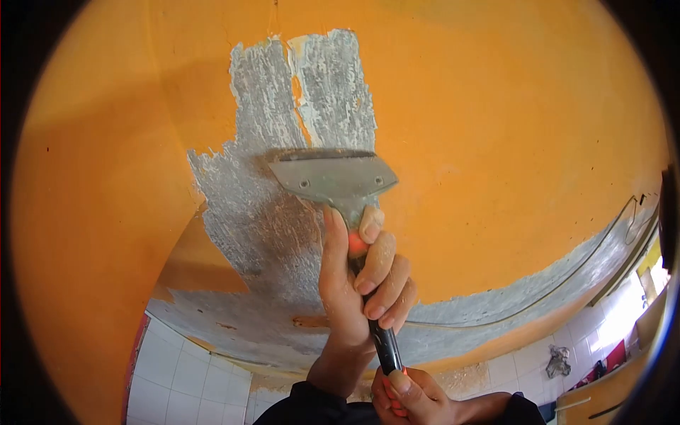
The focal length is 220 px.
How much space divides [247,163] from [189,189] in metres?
0.078

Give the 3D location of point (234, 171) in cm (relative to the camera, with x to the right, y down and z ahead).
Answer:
(-11.1, -4.9, 19.8)

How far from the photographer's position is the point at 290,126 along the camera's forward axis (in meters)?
0.169

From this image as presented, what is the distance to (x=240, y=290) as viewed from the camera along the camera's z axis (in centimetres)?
37.9

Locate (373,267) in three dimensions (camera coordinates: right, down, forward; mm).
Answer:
(21, 34, 152)

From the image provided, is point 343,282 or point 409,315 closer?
point 343,282

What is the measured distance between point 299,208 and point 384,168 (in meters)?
0.101

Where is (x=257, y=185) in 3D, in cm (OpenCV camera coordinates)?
(-8.9, -3.5, 21.1)

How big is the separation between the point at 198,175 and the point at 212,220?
70 millimetres

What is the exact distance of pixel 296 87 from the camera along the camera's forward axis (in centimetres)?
14.6

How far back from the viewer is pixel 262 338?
24.70 inches

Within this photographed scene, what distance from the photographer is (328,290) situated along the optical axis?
0.155 m

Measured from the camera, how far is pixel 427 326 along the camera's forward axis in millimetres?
514

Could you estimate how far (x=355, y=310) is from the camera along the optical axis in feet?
0.510

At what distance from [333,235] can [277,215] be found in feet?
0.339

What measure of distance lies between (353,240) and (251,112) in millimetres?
138

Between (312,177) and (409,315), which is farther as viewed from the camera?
(409,315)

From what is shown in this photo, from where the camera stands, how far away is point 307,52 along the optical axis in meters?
0.126

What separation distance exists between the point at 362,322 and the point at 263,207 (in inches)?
6.20

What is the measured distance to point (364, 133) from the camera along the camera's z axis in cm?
17.6
